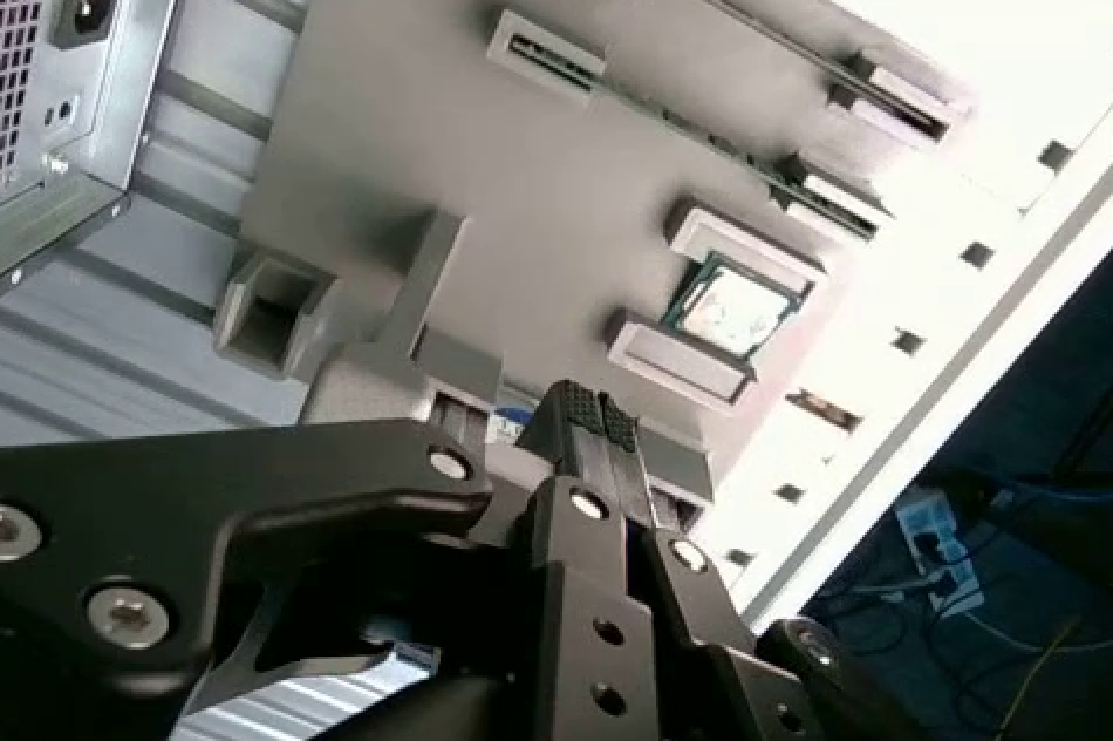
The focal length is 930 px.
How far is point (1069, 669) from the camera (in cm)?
145.6
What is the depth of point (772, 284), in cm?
33.5
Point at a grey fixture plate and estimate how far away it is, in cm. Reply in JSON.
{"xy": [401, 125], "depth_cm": 32.4}
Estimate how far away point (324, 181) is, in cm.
33.6
